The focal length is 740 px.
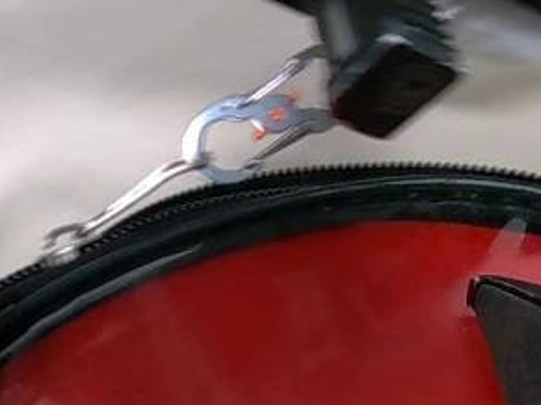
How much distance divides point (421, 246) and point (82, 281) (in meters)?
0.054

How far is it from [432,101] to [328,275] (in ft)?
0.123

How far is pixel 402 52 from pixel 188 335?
0.052 meters

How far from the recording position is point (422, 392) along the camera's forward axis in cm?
10.8

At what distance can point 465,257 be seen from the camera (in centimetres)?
12.0

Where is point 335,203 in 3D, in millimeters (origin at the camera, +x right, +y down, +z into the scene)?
(10, 0, 123)

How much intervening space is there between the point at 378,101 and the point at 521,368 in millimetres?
38

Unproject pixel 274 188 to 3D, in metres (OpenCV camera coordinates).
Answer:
(0.000, -0.002, 0.124)

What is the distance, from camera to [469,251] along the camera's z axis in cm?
12.0

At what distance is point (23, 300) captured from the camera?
0.348ft

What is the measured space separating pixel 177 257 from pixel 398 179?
3.8 cm

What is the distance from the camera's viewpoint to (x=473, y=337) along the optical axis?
111mm

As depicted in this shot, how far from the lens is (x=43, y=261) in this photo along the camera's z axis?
0.372 feet

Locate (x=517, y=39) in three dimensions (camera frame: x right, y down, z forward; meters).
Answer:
(0.041, -0.027, 0.132)

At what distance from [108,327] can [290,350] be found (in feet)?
0.092

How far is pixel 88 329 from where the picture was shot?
0.108 m

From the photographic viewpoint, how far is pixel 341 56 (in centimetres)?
9.1

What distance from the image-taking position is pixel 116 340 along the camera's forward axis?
10.8 centimetres
